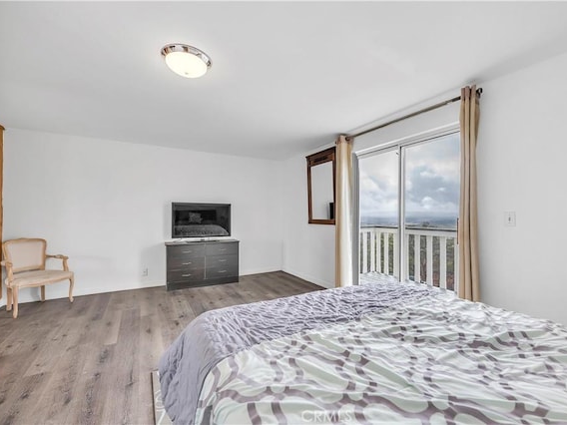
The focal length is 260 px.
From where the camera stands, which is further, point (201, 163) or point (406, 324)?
point (201, 163)

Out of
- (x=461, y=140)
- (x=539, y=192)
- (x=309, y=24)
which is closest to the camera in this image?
(x=309, y=24)

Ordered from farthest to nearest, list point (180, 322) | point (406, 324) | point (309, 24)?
1. point (180, 322)
2. point (309, 24)
3. point (406, 324)

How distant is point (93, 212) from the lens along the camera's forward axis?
13.5 feet

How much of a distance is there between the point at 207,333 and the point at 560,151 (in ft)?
8.56

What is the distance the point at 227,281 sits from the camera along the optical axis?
4.66 metres

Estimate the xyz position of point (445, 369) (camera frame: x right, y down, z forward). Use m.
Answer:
(0.59, 0.57, 0.92)

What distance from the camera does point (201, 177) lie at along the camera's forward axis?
490 cm

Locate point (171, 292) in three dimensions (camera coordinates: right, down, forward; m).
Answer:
(-1.73, 1.24, 4.13)

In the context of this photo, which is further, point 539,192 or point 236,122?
point 236,122

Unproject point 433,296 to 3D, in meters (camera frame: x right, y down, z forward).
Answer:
(1.00, 0.56, 1.71)

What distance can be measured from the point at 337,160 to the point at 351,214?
815mm

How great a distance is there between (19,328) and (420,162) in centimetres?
474

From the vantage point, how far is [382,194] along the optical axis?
11.9ft

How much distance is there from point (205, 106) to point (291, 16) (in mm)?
1559

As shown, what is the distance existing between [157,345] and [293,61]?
2714mm

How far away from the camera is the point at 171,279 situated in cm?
422

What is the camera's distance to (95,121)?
3.32m

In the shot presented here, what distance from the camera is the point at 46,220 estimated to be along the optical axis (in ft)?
12.6

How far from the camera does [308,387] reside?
2.72 feet

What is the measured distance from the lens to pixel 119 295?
3.98 metres

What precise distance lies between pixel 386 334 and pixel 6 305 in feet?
15.2

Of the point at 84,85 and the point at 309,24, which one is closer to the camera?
the point at 309,24
